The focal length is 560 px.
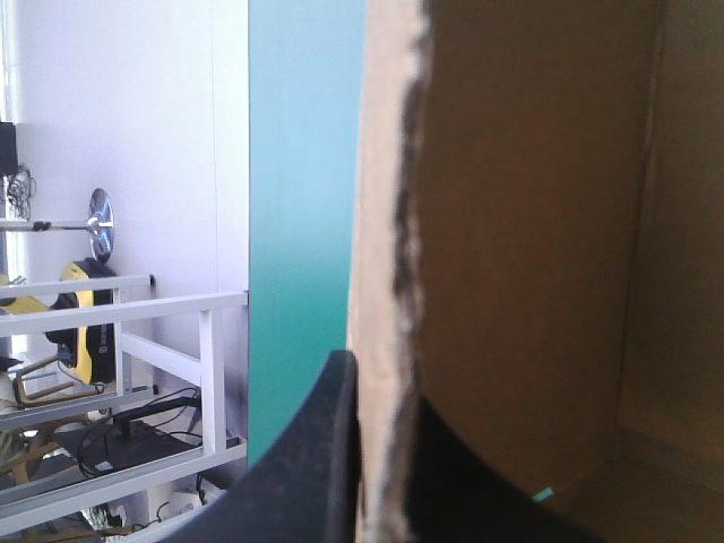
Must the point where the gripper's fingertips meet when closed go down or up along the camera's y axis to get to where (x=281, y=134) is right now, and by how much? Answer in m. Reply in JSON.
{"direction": "up", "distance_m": 0.120}

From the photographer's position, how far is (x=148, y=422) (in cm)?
243.6

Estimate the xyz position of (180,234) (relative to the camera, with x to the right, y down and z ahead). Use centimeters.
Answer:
(-80.8, -4.2, 255.2)

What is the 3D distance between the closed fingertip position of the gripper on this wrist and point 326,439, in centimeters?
3.9

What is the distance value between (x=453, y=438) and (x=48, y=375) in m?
3.82

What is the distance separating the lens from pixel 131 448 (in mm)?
2122

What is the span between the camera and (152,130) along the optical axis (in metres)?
2.75

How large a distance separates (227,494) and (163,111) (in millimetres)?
2804

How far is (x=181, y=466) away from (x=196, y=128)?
1.35m

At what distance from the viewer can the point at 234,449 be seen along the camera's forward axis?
202.7 centimetres

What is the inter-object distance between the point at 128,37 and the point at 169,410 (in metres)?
1.89

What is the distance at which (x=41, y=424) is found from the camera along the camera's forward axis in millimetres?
2988

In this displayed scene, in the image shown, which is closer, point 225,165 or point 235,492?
point 235,492

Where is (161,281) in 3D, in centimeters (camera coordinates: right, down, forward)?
(-95.3, 18.0, 272.0)

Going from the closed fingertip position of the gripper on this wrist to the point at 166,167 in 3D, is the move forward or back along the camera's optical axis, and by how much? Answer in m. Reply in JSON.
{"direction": "forward", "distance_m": 2.520}

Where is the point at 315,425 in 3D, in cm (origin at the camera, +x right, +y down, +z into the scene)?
(-0.7, 2.8, 8.6)

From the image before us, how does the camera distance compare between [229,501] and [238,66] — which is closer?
[229,501]

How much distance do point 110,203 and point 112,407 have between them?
1.12 meters

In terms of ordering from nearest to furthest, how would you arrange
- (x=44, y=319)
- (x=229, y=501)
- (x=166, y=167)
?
1. (x=229, y=501)
2. (x=44, y=319)
3. (x=166, y=167)

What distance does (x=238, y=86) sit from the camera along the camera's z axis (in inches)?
84.70

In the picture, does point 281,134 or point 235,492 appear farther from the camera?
point 281,134

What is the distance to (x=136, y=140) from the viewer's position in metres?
2.89

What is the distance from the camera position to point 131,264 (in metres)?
2.99

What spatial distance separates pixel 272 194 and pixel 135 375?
9.330 feet

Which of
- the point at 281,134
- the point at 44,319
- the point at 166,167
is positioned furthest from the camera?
the point at 166,167

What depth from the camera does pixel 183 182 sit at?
2.52 m

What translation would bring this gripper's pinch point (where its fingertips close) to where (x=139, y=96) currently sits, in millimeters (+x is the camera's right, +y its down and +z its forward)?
(-1102, -775, 2722)
